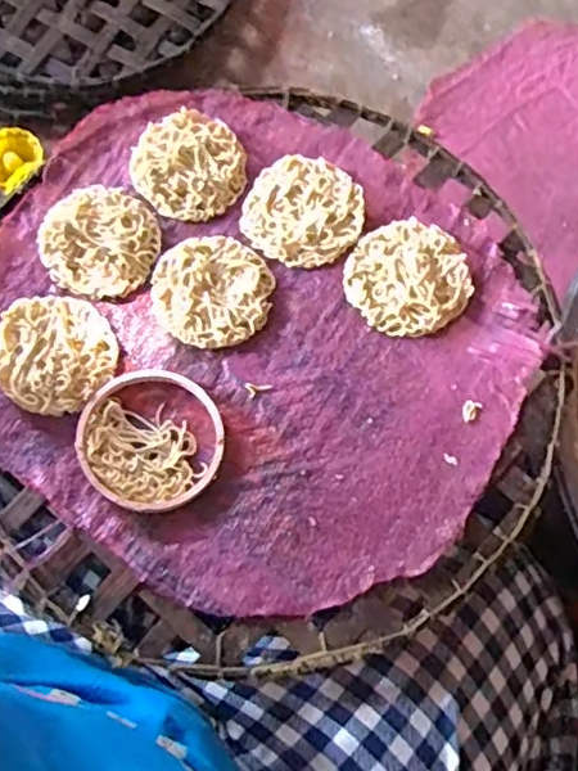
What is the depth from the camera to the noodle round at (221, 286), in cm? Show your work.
Opposite edges: (150, 292), (274, 292)
Actual size across the line of sight: about 8.1 cm
Size in the image = 274 - 150 = 124 px
Focal length: about 730 px
Distance = focal length * actual size / size in the image = 730 * 8.1 / 124 = 47.7 cm
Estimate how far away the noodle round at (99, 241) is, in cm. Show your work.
Opposite edges: (36, 241), (161, 241)
Actual size across the line of sight: about 8.2 cm
Size in the image = 161 - 36 = 125 px
Distance = focal length * actual size / size in the image = 730 * 8.2 / 125 = 47.9 cm
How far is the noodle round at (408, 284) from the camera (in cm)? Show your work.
Opposite edges: (342, 277), (472, 277)
Actual size across the line of sight: about 8.4 cm
Size in the image = 472 - 342 = 130 px
Distance = focal length * actual size / size in the image = 730 * 8.4 / 130 = 47.2 cm
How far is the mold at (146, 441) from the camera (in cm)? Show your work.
Opposite edges: (74, 442), (226, 442)
Actual size across the line of sight: about 9.2 cm
Size in the image = 226 - 74 = 152 px
Distance = focal length * actual size / size in the image = 730 * 9.2 / 152 = 44.2 cm
